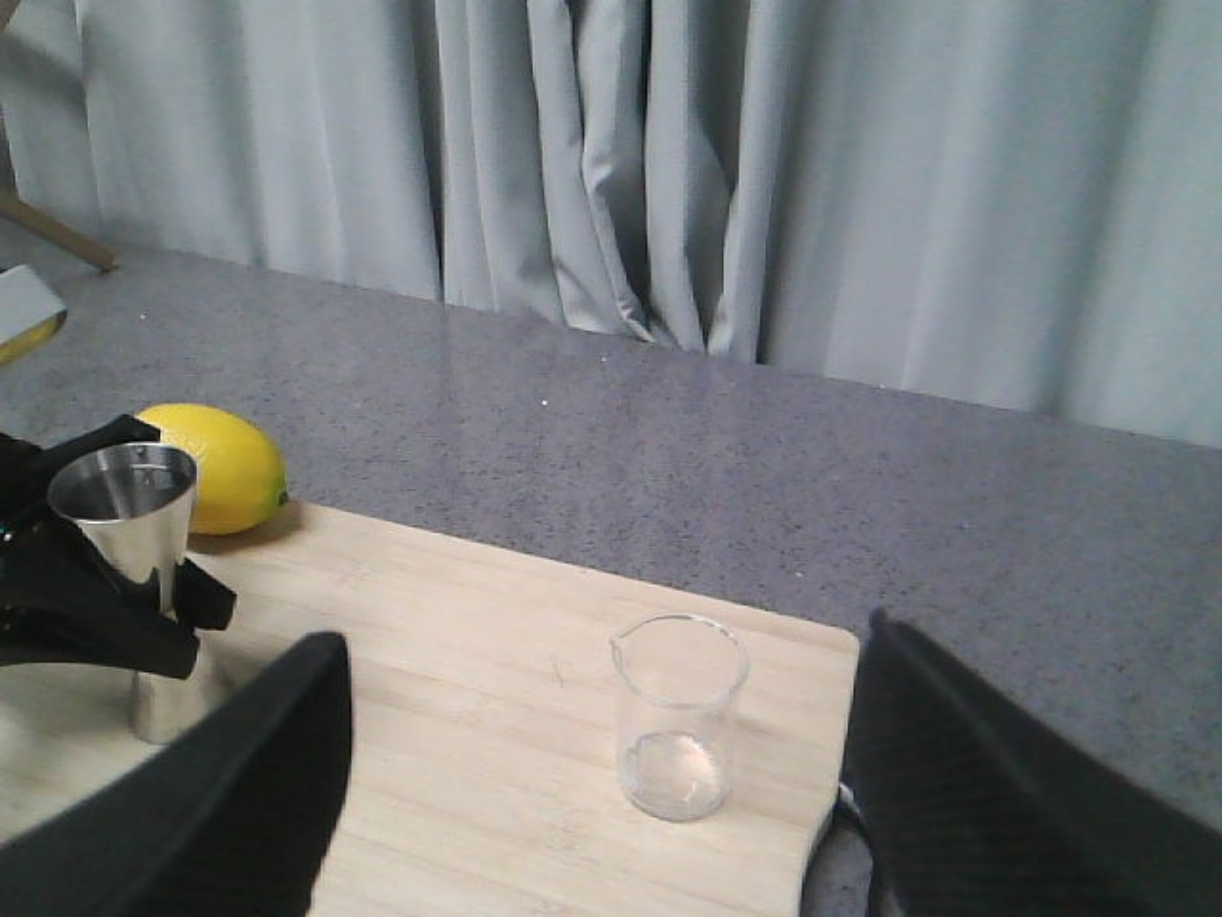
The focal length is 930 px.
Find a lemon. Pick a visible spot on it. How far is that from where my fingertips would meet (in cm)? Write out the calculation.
Where the fingertips would meet: pixel (623, 692), depth ≈ 11.7 cm
Lemon: pixel (239, 459), depth ≈ 45.9 cm
Ahead = object depth - fingertip depth = 45.9 - 11.7 = 34.2 cm
Right of the fingertips ≈ -18.6 cm
Down from the fingertips ≈ -2.2 cm
Straight-line distance = √(ahead² + right² + down²) = √(34.2² + (-18.6)² + (-2.2)²) = 39.0 cm
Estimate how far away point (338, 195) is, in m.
0.819
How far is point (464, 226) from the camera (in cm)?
78.3
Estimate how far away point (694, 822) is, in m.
0.344
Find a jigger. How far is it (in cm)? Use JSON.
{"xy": [128, 495], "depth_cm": 34.7}
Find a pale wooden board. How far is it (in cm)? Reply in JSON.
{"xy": [485, 807], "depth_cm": 34.7}
